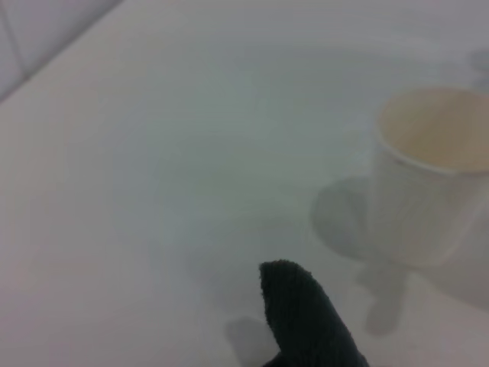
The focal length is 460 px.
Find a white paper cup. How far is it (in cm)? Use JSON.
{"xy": [430, 185], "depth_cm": 21.2}
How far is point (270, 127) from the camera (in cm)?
36.3
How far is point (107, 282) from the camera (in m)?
0.264
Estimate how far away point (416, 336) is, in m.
0.236
